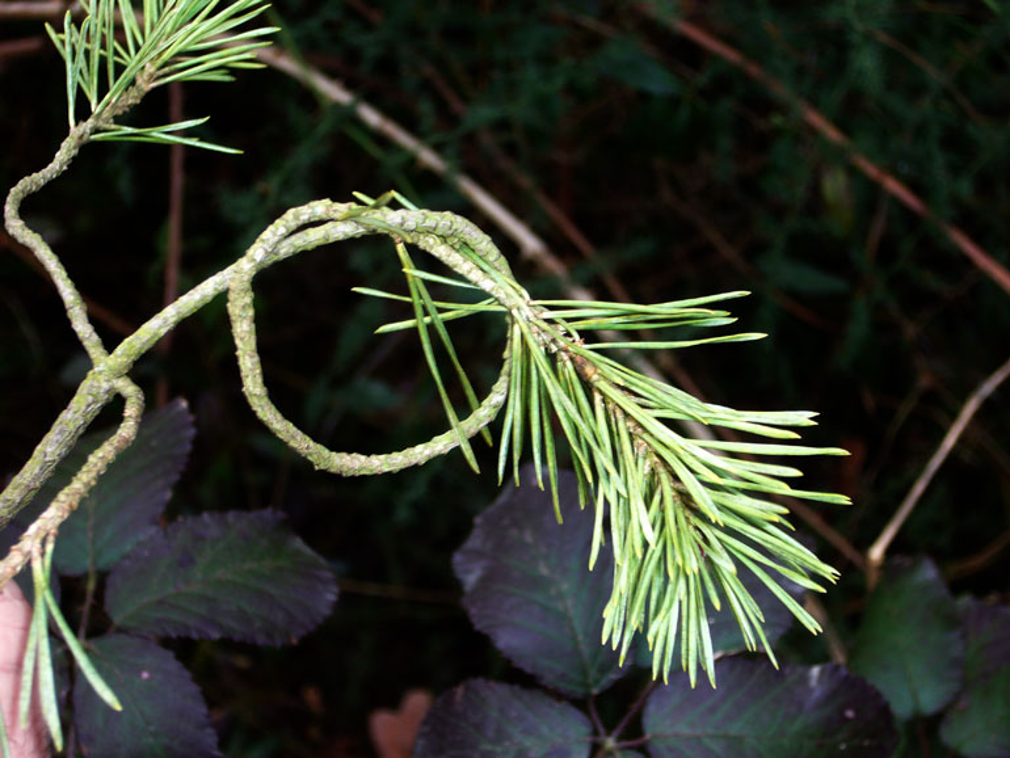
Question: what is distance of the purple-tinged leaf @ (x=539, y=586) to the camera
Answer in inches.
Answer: 15.1 inches

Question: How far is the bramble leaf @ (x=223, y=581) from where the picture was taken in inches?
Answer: 14.8 inches

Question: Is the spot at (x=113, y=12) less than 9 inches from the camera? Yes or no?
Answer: no

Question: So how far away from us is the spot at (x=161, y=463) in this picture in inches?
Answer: 15.1 inches

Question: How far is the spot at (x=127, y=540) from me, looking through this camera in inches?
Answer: 14.9 inches

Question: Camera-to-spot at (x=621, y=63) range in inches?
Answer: 21.0 inches

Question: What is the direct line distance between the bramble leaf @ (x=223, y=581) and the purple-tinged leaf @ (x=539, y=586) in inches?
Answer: 4.0 inches

